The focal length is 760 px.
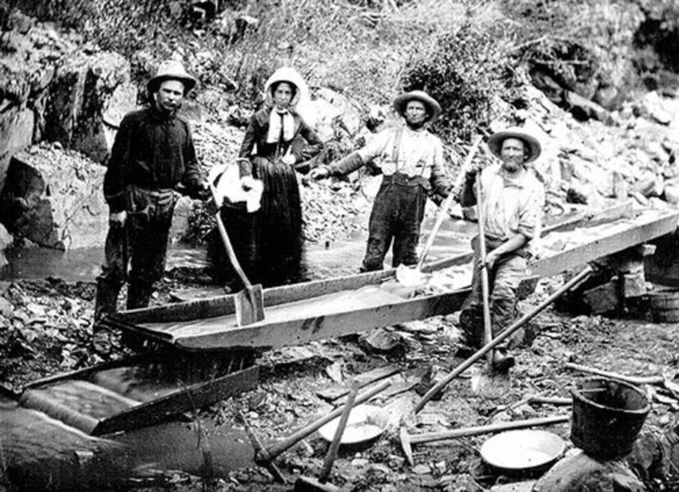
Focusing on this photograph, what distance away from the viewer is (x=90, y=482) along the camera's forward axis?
4125 millimetres

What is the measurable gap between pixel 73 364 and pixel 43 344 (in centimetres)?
31

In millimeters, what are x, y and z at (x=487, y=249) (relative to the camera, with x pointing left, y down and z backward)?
(-1255, 32, -6453)

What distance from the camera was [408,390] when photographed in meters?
5.89

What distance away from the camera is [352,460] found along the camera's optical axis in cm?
465

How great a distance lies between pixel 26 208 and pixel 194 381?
462 centimetres

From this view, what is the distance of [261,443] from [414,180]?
125 inches

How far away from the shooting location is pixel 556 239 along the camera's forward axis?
861 centimetres

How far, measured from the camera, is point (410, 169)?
23.3ft

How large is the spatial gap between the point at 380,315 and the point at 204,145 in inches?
250

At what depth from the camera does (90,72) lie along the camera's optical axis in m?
9.55

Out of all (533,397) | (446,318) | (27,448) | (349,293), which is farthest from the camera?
(446,318)

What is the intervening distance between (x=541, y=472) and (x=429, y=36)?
12495 millimetres

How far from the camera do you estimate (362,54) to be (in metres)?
14.5

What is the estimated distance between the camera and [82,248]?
8781mm

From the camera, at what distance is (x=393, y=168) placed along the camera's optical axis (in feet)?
23.4

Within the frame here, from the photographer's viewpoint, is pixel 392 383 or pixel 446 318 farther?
pixel 446 318

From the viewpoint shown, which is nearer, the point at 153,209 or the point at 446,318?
the point at 153,209

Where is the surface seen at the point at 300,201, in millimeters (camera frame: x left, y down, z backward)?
(389, -439, -7504)

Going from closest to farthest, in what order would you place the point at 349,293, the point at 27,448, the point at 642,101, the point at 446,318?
the point at 27,448 → the point at 349,293 → the point at 446,318 → the point at 642,101

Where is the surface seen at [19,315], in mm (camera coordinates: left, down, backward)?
(2512, 549, -5973)

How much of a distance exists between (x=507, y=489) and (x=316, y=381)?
2.18 metres

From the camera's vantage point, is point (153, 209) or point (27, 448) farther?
point (153, 209)
